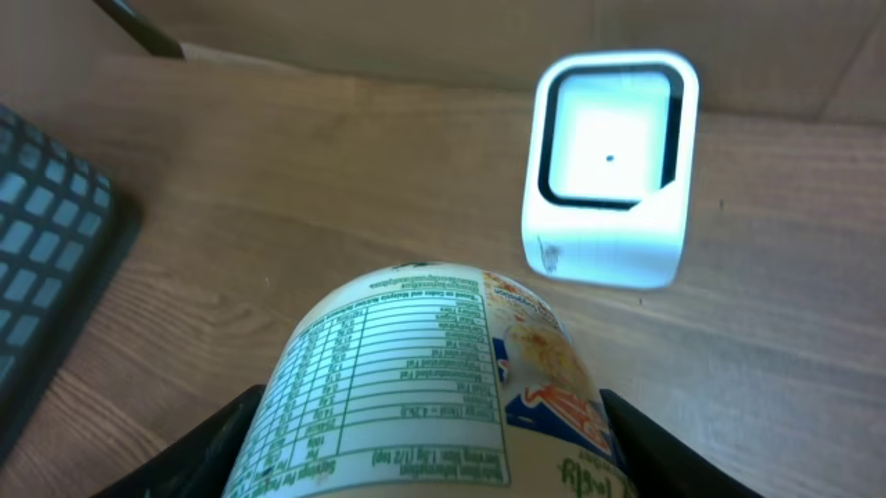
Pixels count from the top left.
Measure the white scanner at pixel (x=616, y=97) for me, longest side. [centimeters] Round it. Answer in a sentence.
At full length, the white scanner at pixel (x=616, y=97) measures close to 14 cm.
Compared to 5.2 cm, is the white scanner at pixel (x=616, y=97) wider? Reply YES or NO.
YES
From the camera, how far is the white scanner at pixel (x=616, y=97)? [centimeters] Round it. Answer in a sentence.
The white scanner at pixel (x=616, y=97) lies at roughly 25 cm from the camera.
